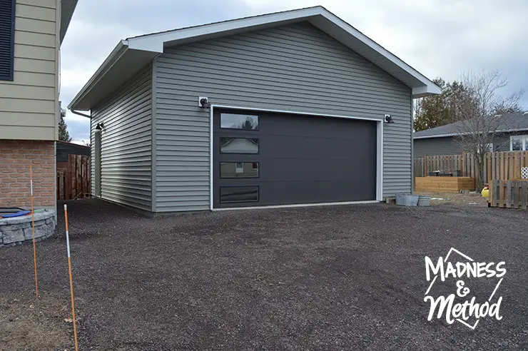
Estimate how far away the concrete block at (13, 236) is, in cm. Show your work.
Opposite edges: (1, 238), (24, 234)
True size: about 30.8 cm
Apparent size = sqrt((24 - 1)^2 + (238 - 234)^2) = 23 px
Focal length: about 400 px
Depth = focal length * true size / apparent size = 400 * 30.8 / 23 = 535.7 cm
